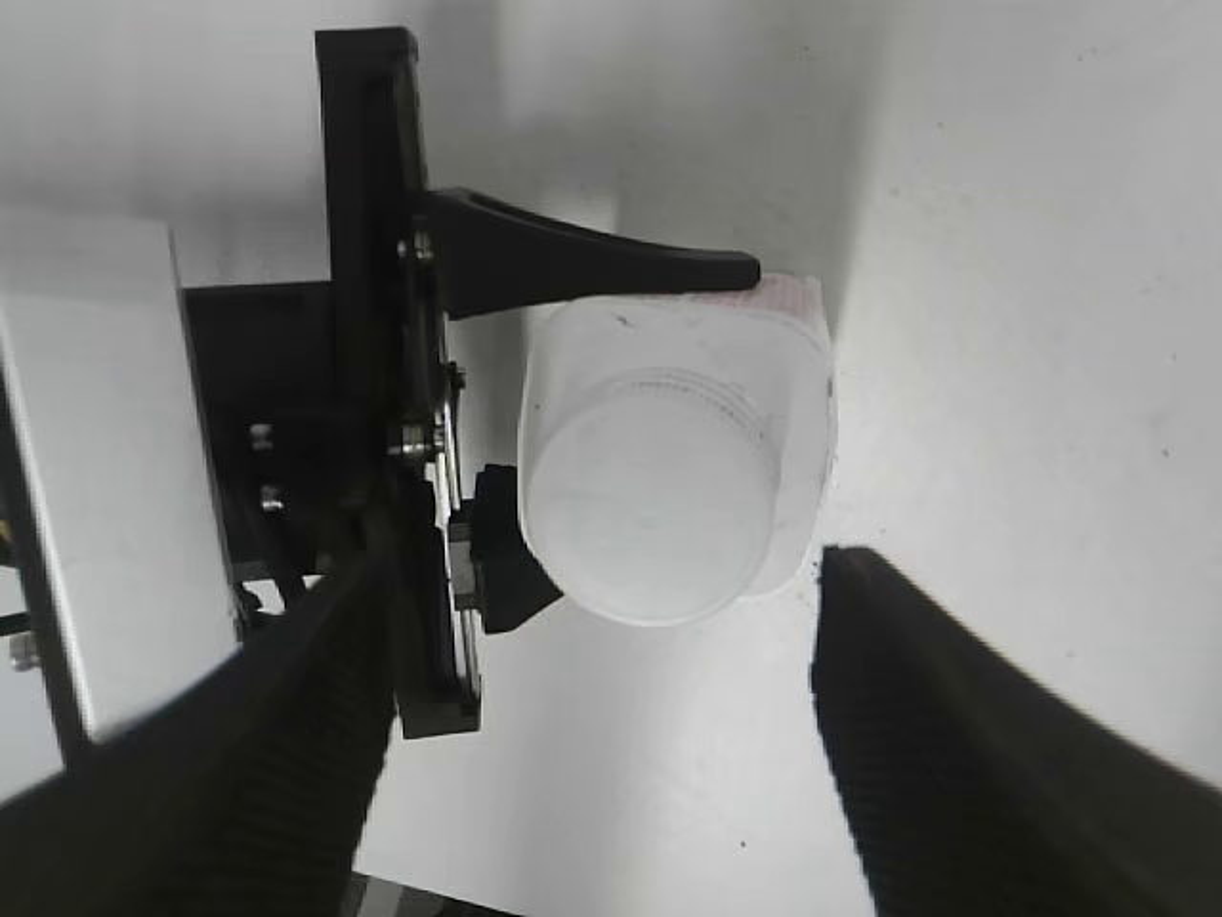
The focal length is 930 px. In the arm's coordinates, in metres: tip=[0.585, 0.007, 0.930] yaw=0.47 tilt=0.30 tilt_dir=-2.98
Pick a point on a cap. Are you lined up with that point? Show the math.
Cap: pixel (650, 488)
Going straight down, the gripper lands at: (648, 538)
Error right in the picture ≈ 0.000 m
Error up in the picture ≈ 0.008 m
Picture right, in the arm's axes = (cos(yaw), sin(yaw)) = (cos(0.47), sin(0.47)) = (0.892, 0.453)
Picture up, in the arm's axes = (-sin(yaw), cos(yaw)) = (-0.453, 0.892)
Move = error right · picture right + error up · picture up = 0.000 · (0.892, 0.453) + 0.008 · (-0.453, 0.892) = (-0.004, 0.007) m
New position = tip + move = (0.585, 0.007) + (-0.004, 0.007) = (0.581, 0.014) m
Distance to move = √((-0.004)² + 0.007²) = 0.008 m
Lined up (within 0.02 m)? 0.008 < 0.02, so yes
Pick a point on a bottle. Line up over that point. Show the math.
Bottle: pixel (800, 409)
Going straight down, the gripper lands at: (648, 538)
Error right in the picture ≈ 0.020 m
Error up in the picture ≈ 0.012 m
Picture right, in the arm's axes = (cos(yaw), sin(yaw)) = (cos(0.47), sin(0.47)) = (0.892, 0.453)
Picture up, in the arm's axes = (-sin(yaw), cos(yaw)) = (-0.453, 0.892)
Move = error right · picture right + error up · picture up = 0.020 · (0.892, 0.453) + 0.012 · (-0.453, 0.892) = (0.012, 0.020) m
New position = tip + move = (0.585, 0.007) + (0.012, 0.020) = (0.597, 0.027) m
Distance to move = √(0.012² + 0.020²) = 0.023 m
Lined up to begin with (within 0.02 m)? 0.023 ≥ 0.02, so no
